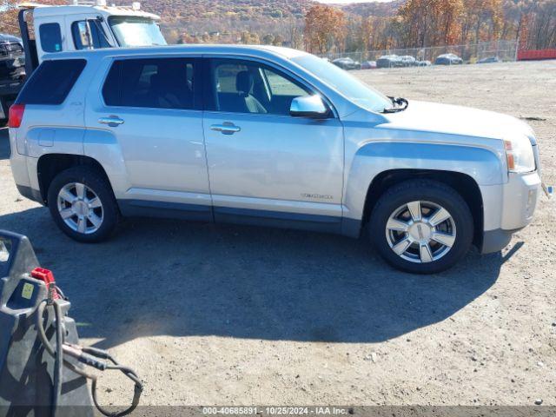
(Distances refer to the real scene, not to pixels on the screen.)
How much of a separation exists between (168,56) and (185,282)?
7.08 feet

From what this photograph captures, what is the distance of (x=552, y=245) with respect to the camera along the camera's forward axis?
5.12 metres

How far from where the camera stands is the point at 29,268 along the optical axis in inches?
92.5

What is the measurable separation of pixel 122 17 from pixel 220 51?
6.16 metres

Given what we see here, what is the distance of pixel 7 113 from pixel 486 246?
1071 centimetres

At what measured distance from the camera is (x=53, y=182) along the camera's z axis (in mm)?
5352

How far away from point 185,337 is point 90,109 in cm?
263

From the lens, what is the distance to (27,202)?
703cm

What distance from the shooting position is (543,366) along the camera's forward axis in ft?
10.8

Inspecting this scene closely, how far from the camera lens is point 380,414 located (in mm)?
2930

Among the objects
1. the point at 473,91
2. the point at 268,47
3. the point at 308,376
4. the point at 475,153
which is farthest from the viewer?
the point at 473,91

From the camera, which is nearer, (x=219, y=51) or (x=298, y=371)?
(x=298, y=371)

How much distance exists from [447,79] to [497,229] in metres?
25.3

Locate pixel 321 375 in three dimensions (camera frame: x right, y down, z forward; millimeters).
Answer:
(269, 1046, 3268)

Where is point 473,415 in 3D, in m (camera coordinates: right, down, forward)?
(1.09, 1.15, 2.90)

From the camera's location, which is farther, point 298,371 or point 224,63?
point 224,63

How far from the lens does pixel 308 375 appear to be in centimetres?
327

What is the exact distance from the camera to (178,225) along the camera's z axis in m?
5.94

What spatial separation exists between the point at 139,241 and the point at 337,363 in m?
2.89

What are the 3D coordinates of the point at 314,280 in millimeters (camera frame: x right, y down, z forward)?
(311, 618, 4508)

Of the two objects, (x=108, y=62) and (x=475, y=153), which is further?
(x=108, y=62)

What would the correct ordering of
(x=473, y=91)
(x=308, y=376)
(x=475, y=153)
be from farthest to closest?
(x=473, y=91), (x=475, y=153), (x=308, y=376)

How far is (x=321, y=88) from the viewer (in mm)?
4523
